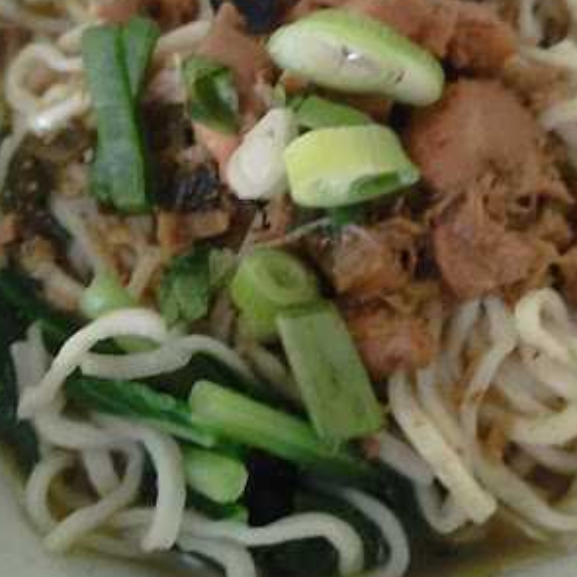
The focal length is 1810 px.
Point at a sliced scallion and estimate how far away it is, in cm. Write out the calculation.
Position in the image: (358, 57)
Opposite edges: (272, 34), (444, 81)
Apparent span = sqrt((444 - 272)^2 + (81 - 34)^2) = 178 px
Physical span: about 3.4 cm
Distance from the camera = focal length * physical span / apparent span = 1810 * 3.4 / 178 = 34.6 cm
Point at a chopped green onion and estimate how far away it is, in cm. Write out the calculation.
Position in the image: (114, 122)
Opposite edges: (100, 24), (128, 212)
Apparent span = sqrt((128 - 100)^2 + (212 - 24)^2) = 190 px
Physical span: about 3.7 cm
Distance from the camera = focal length * physical span / apparent span = 1810 * 3.7 / 190 = 35.2 cm
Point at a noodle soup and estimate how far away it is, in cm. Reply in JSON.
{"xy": [339, 208], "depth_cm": 33.7}
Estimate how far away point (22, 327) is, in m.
0.36
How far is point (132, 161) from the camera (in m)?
0.36
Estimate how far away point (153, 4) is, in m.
0.38
